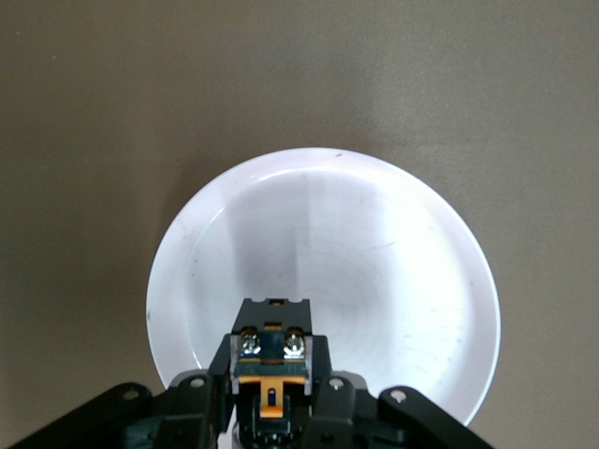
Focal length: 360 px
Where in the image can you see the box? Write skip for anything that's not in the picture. skip
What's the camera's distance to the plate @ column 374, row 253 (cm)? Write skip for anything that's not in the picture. ~19.6cm
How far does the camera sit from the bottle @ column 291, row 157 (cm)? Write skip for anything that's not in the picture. skip
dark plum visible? nope
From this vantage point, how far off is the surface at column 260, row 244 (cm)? ~20.4cm
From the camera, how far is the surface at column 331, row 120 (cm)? ~19.3cm
